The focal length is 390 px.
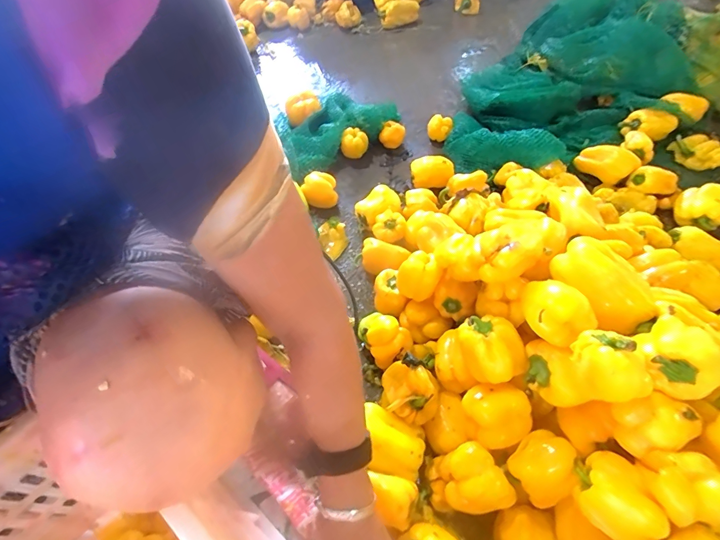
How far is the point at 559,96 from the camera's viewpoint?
1045mm

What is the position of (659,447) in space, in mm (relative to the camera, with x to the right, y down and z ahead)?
(291, 173, 393)

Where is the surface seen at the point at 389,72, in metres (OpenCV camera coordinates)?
(0.096, -0.669, 1.311)

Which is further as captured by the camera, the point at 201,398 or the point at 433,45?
the point at 433,45

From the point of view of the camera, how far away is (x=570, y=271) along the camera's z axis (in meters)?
0.51

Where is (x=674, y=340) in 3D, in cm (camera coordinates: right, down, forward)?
(33.4, 7.5, 42.9)

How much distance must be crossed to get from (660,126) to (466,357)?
0.84m

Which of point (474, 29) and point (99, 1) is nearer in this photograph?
point (99, 1)

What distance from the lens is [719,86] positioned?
3.473 feet

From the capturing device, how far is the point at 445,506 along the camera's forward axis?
0.50 metres

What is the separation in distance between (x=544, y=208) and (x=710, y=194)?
40.1 centimetres

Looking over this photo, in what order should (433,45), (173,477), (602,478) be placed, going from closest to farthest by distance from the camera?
(173,477) → (602,478) → (433,45)

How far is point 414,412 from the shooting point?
0.54m

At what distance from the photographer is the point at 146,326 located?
201 millimetres

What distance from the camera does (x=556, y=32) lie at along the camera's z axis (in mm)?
1327

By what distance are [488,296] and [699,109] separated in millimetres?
916

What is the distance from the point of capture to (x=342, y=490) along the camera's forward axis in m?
0.39

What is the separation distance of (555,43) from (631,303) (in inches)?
37.80

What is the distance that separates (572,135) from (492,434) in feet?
2.75

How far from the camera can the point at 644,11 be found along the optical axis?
111.2 centimetres

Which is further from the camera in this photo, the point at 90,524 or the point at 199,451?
the point at 90,524

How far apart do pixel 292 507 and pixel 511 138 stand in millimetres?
825

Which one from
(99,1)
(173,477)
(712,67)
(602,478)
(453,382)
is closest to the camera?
(99,1)
